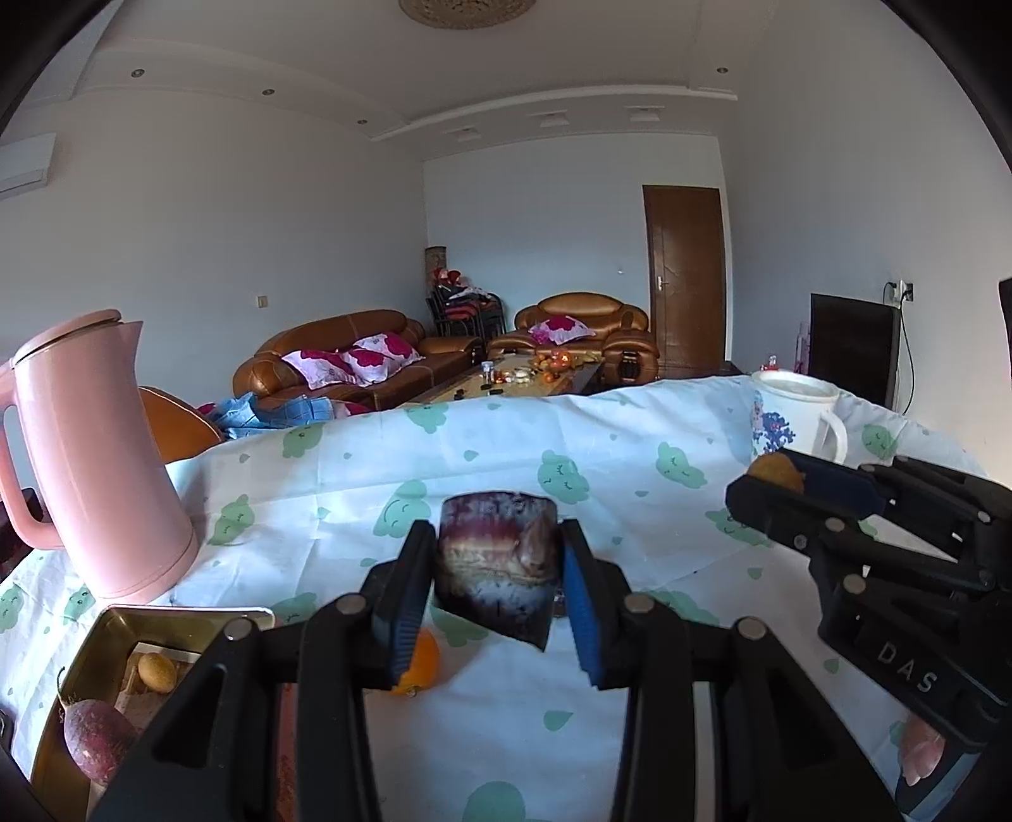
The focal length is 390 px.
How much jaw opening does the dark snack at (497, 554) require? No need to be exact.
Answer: 34mm
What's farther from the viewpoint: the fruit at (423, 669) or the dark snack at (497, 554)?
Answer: the fruit
